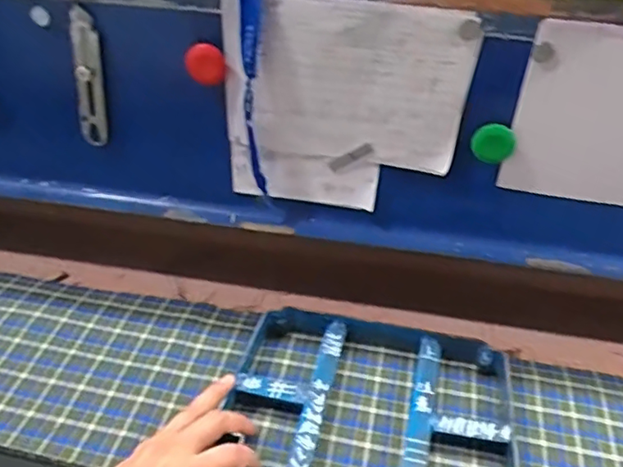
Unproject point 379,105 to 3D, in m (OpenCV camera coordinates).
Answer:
(0.065, -0.121, 0.560)

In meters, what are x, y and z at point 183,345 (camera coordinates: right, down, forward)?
(-0.139, 0.122, 0.645)

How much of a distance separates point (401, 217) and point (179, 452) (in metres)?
0.32

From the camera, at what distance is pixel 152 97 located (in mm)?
644

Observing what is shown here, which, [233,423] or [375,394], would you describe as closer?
[233,423]

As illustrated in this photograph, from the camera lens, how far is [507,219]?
2.045 feet

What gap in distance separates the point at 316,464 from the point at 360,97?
1.118ft

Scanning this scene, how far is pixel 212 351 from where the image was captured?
2.089 feet

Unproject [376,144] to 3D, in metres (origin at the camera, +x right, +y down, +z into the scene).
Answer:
(0.065, -0.088, 0.588)

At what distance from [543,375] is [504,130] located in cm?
26.3

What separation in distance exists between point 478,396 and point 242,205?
320 millimetres

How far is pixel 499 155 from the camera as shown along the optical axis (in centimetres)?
56.0

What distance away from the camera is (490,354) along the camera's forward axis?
0.60 m

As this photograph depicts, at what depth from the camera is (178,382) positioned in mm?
602

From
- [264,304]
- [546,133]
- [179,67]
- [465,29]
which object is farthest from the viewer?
[264,304]

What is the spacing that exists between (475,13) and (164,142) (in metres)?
0.36

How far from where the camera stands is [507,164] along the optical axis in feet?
1.91

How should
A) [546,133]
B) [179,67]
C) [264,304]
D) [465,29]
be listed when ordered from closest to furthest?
[465,29], [546,133], [179,67], [264,304]

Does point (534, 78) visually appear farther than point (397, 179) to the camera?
No

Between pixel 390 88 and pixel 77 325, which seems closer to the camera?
pixel 390 88

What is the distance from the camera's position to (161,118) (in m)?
0.66

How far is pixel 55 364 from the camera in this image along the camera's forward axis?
0.62m

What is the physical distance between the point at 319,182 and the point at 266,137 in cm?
7.6
